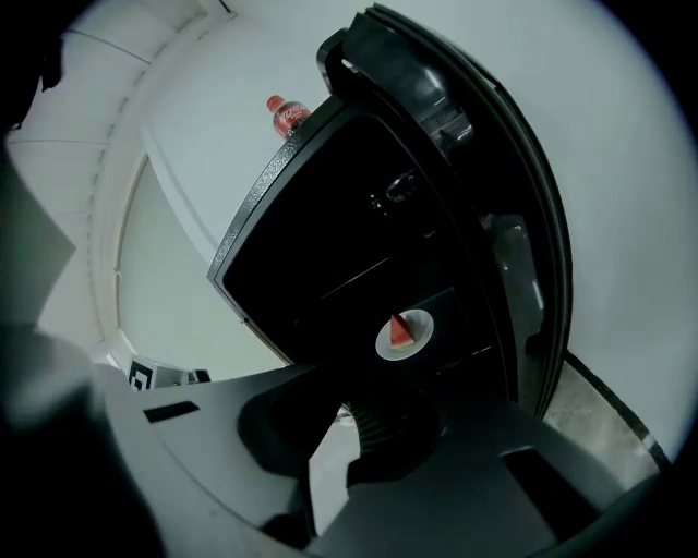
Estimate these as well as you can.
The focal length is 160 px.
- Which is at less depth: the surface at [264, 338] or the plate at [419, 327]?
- the surface at [264, 338]
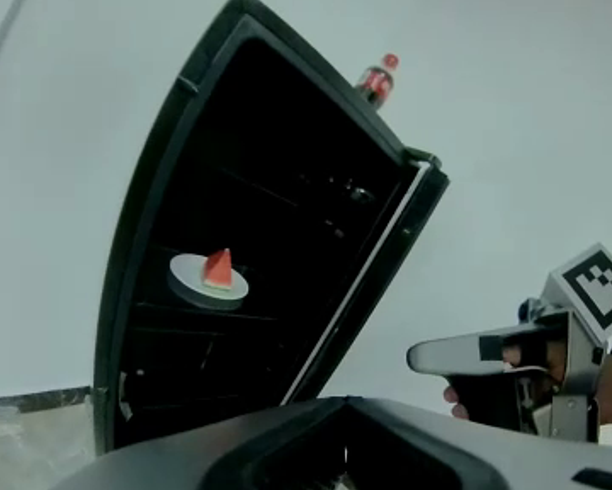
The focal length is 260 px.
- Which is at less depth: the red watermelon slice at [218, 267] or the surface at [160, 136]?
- the surface at [160, 136]
